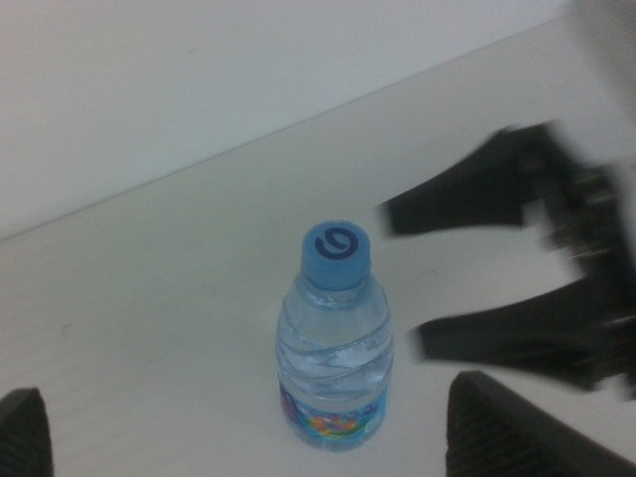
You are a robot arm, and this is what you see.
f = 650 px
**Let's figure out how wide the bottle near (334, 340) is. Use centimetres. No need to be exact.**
6

